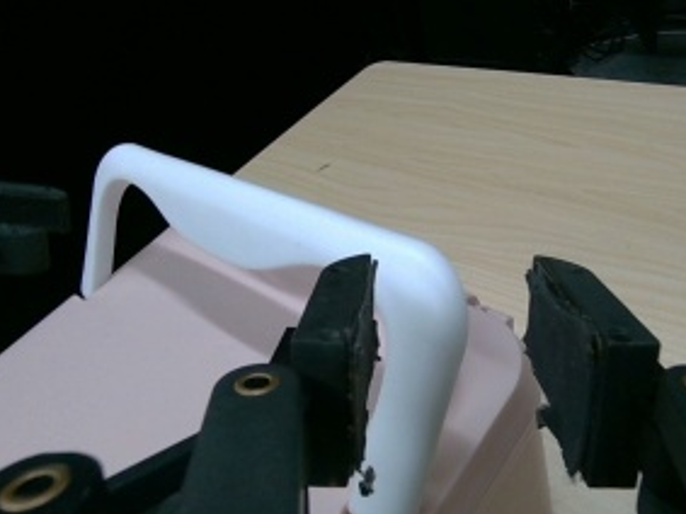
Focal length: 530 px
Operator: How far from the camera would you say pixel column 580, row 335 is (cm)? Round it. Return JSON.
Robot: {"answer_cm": 7}
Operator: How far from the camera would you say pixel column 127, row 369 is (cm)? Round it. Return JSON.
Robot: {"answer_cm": 22}
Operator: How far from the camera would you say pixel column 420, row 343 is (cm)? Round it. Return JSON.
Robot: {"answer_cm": 13}
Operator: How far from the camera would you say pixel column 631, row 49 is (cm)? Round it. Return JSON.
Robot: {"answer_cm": 168}
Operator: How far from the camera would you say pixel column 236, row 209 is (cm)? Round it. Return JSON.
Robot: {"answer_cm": 18}
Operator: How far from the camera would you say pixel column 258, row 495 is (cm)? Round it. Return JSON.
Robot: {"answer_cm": 5}
